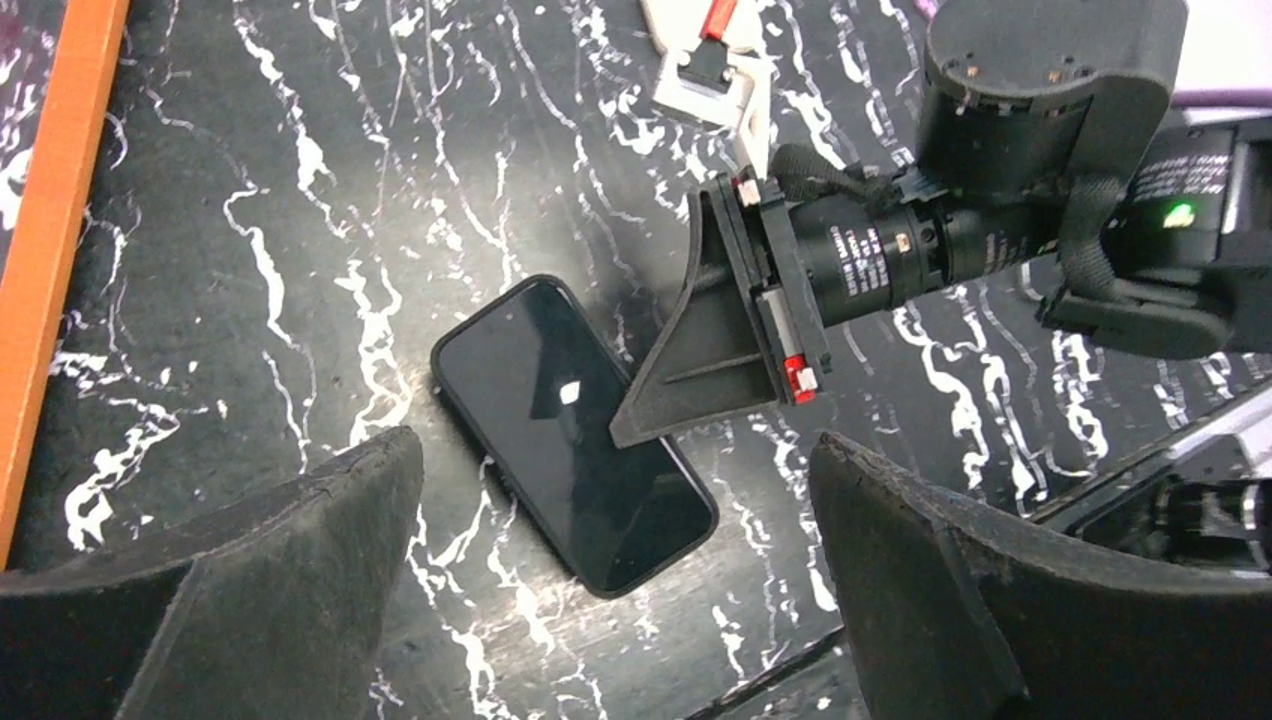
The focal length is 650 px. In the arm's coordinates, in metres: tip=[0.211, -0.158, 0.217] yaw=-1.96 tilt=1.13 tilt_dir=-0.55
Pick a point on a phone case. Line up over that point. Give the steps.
Phone case: at (531, 281)
Spot straight below the gripper: (494, 483)
Offset right in the picture ≈ 0.014 m
Offset up in the picture ≈ 0.108 m
Picture right, in the arm's axes = (cos(yaw), sin(yaw)) = (cos(-1.96), sin(-1.96)) = (-0.379, -0.925)
Picture up, in the arm's axes = (-sin(yaw), cos(yaw)) = (0.925, -0.379)
Move = offset right * picture right + offset up * picture up = 0.014 * (-0.379, -0.925) + 0.108 * (0.925, -0.379) = (0.095, -0.054) m
New position = tip + move = (0.211, -0.158) + (0.095, -0.054) = (0.306, -0.212) m
Distance to move = sqrt(0.095^2 + (-0.054)^2) = 0.109 m
Lined up before moving (within 0.02 m)? 0.109 >= 0.02, so no
